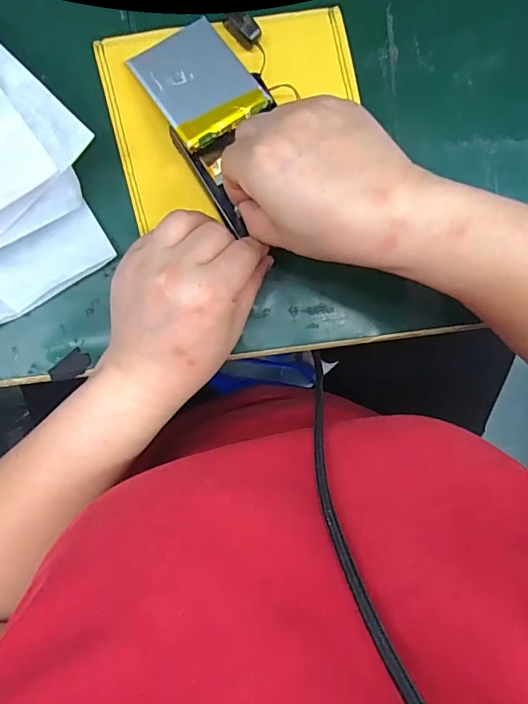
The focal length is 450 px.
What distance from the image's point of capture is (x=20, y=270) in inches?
11.59

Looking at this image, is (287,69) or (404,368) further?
(404,368)

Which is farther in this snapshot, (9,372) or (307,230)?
(9,372)

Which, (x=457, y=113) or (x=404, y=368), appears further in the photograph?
(x=404, y=368)

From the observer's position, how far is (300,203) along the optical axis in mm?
228

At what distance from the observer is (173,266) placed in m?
0.245

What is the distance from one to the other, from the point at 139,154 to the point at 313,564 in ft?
0.892

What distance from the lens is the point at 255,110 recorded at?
284mm

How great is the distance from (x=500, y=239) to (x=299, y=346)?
0.150 meters

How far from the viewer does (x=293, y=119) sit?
0.751 feet

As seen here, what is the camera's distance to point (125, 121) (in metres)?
0.301

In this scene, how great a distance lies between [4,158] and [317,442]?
0.730ft

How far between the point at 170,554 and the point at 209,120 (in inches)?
9.86

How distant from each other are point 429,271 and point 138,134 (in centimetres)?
21.2

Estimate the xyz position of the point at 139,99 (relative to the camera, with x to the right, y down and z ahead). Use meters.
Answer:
(-0.084, -0.169, 0.302)

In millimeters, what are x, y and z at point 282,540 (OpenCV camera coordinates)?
(8, 81, 193)

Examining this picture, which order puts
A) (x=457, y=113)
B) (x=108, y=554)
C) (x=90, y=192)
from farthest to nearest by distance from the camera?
(x=457, y=113) > (x=90, y=192) > (x=108, y=554)

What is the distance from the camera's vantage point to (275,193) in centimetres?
22.9

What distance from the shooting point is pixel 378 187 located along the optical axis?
22.3 centimetres

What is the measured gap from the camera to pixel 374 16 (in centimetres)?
32.3

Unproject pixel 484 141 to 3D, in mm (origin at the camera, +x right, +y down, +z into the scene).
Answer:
(167, -159, 340)

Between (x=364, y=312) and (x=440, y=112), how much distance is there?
6.28 inches

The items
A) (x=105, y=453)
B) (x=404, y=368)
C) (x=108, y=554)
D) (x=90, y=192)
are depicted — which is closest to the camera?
(x=108, y=554)
